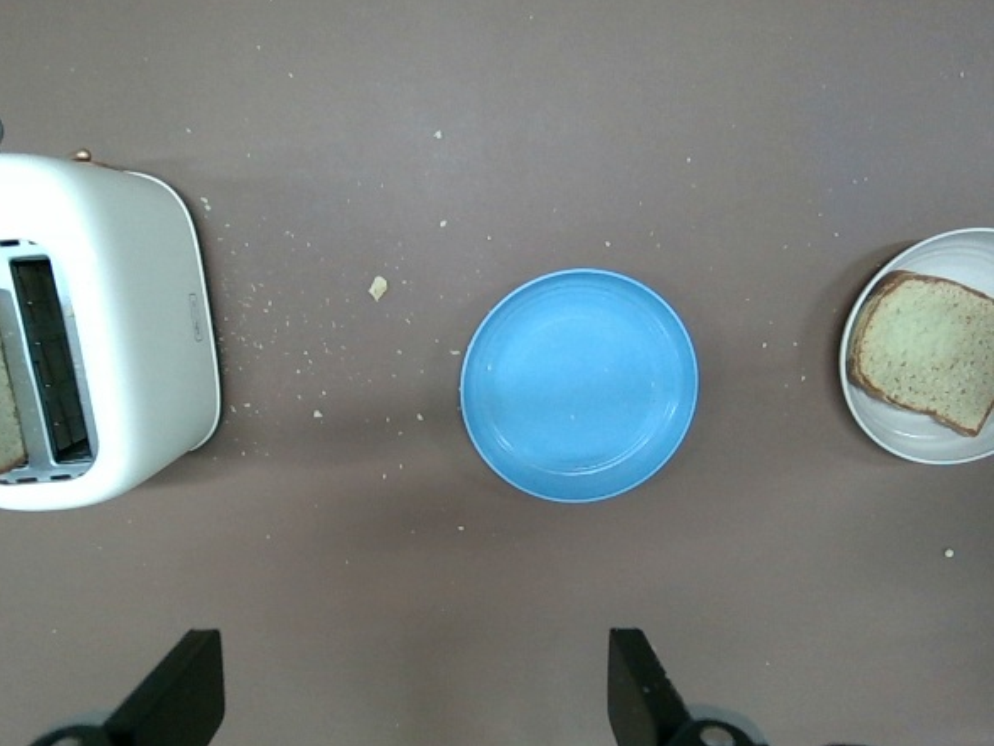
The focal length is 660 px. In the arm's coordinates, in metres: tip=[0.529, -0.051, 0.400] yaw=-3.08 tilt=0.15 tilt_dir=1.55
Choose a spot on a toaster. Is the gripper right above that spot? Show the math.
Toaster: at (80, 245)
Going straight down, the gripper lands at: (452, 355)
Error right in the image ≈ -0.216 m
Error up in the image ≈ 0.100 m
Image right, in the arm's axes = (cos(yaw), sin(yaw)) = (cos(-3.08), sin(-3.08)) = (-0.998, -0.062)
Image up, in the arm's axes = (-sin(yaw), cos(yaw)) = (0.062, -0.998)
Move = error right × image right + error up × image up = -0.216 × (-0.998, -0.062) + 0.100 × (0.062, -0.998) = (0.222, -0.086) m
Goal = tip + move = (0.529, -0.051) + (0.222, -0.086) = (0.751, -0.137) m
Length of the move = √(0.222² + (-0.086)²) = 0.238 m
Lined up (within 0.02 m)? 0.238 ≥ 0.02, so no
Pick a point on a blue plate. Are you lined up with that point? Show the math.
Blue plate: at (579, 372)
Going straight down, the gripper lands at: (452, 355)
Error right in the image ≈ 0.108 m
Error up in the image ≈ -0.016 m
Image right, in the arm's axes = (cos(yaw), sin(yaw)) = (cos(-3.08), sin(-3.08)) = (-0.998, -0.062)
Image up, in the arm's axes = (-sin(yaw), cos(yaw)) = (0.062, -0.998)
Move = error right × image right + error up × image up = 0.108 × (-0.998, -0.062) + (-0.016) × (0.062, -0.998) = (-0.109, 0.009) m
Goal = tip + move = (0.529, -0.051) + (-0.109, 0.009) = (0.420, -0.042) m
Length of the move = √((-0.109)² + 0.009²) = 0.109 m
Lined up (within 0.02 m)? 0.109 ≥ 0.02, so no
